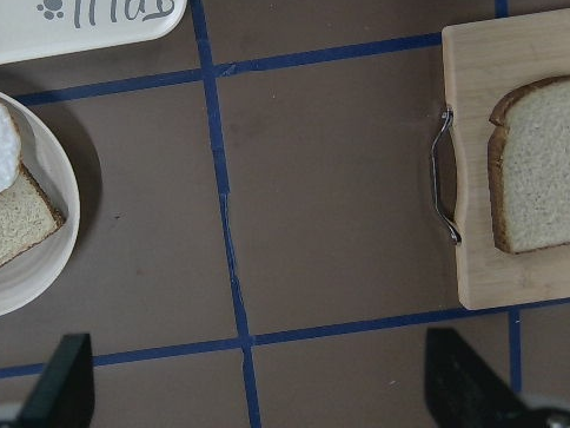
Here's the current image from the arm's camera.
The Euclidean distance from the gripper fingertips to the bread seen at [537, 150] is 36 centimeters.
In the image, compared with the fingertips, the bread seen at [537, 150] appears higher.
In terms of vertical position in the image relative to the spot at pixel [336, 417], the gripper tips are further up.
